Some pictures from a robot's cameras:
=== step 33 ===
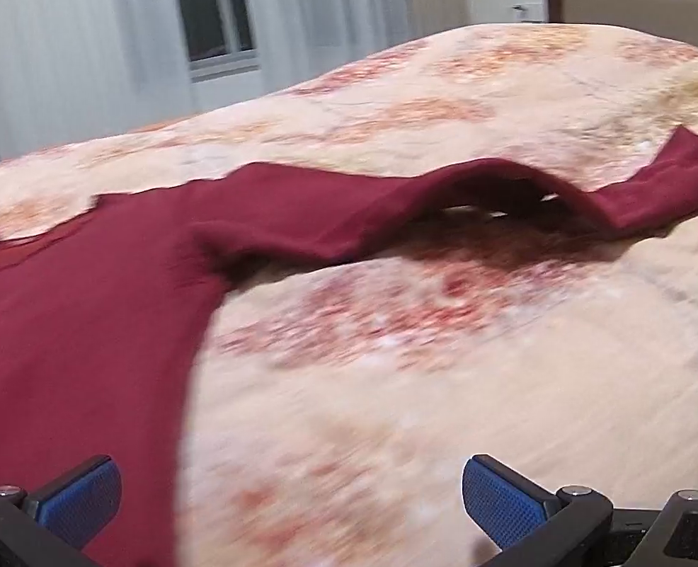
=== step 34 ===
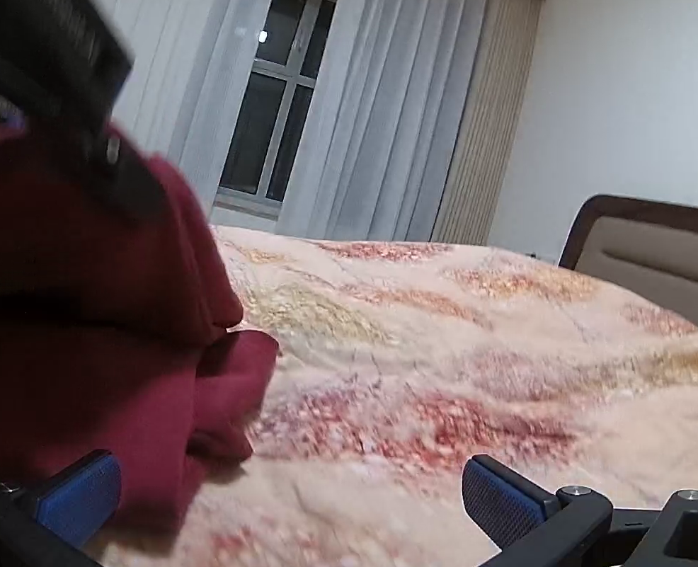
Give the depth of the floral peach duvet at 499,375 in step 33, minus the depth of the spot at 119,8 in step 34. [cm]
-219.0 cm.
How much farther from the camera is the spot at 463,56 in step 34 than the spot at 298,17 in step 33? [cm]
39.5 cm.
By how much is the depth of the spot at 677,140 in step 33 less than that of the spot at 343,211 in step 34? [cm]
259.7 cm.
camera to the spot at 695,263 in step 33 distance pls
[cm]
25.4 cm.
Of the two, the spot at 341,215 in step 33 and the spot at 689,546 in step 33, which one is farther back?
The spot at 341,215 in step 33.
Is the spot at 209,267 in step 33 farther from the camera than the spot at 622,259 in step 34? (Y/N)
N.
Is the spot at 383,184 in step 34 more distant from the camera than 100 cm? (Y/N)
Y.
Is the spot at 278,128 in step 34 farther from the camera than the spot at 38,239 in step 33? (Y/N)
Y.
